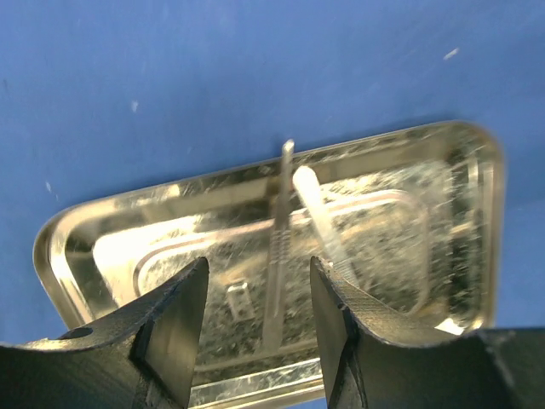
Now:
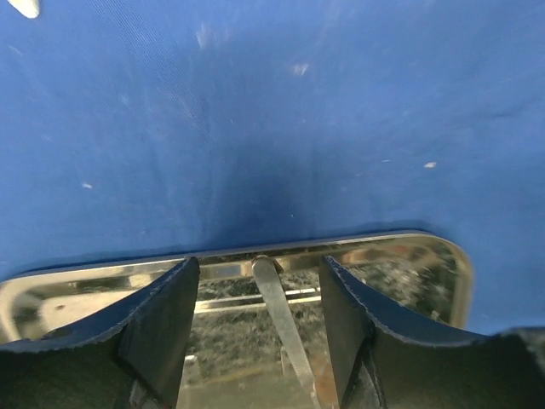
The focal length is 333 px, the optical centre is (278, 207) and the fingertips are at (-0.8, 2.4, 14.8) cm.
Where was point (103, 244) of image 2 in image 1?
[149, 166]
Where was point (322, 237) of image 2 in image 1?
[357, 137]
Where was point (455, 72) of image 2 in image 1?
out of view
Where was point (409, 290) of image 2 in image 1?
[443, 191]
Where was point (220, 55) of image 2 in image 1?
out of view
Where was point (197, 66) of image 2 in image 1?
out of view
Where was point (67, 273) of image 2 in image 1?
[114, 201]
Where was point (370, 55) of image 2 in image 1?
out of view
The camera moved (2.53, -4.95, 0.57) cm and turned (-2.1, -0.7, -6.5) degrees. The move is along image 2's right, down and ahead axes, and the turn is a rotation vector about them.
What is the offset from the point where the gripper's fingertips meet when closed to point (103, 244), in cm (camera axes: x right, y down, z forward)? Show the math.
Same point in image 1: (149, 166)
Lens distortion: small
Corrected for the turn = (149, 166) rotated by (2.1, 0.7, 6.5) degrees = (159, 140)
Shift in y = 140 − 244 = -104 px
Pixels from centre = 140 − 207 = -67 px
Depth = (focal length × move down − pixels from centre × move ahead) ÷ shift = (333 × (-4.95) − (-67) × 0.57) ÷ (-104) = (-1648.35 − (-38.19)) ÷ (-104) = -1610.16 ÷ (-104) = 15.5 cm
Right of the camera = (x − centre x) × depth ÷ focal length = (103 − 278) × 15.5 ÷ 333 = -8.1 cm
Down from the camera = (y − centre y) × depth ÷ focal length = (244 − 207) × 15.5 ÷ 333 = 1.7 cm
From the fingertips = (right, down, depth) − fingertips = (-8.1, 1.7, 15.5) − (-0.8, 2.4, 14.8) = (-7.3, -0.7, 0.7) cm
Between the fingers? no
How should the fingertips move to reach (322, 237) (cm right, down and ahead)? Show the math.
Same point in image 1: (357, 137)
Lens distortion: small
Corrected for the turn = (357, 137) rotated by (2.1, 0.7, 6.5) degrees = (370, 134)
Shift in y = 134 − 237 = -103 px
Pixels from centre = 134 − 207 = -73 px
Depth = (focal length × move down − pixels from centre × move ahead) ÷ shift = (333 × (-4.95) − (-73) × 0.57) ÷ (-103) = (-1648.35 − (-41.61)) ÷ (-103) = -1606.74 ÷ (-103) = 15.6 cm
Right of the camera = (x − centre x) × depth ÷ focal length = (322 − 278) × 15.6 ÷ 333 = 2.1 cm
Down from the camera = (y − centre y) × depth ÷ focal length = (237 − 207) × 15.6 ÷ 333 = 1.4 cm
From the fingertips = (right, down, depth) − fingertips = (2.1, 1.4, 15.6) − (-0.8, 2.4, 14.8) = (2.9, -1.0, 0.8) cm
Between the fingers? maybe
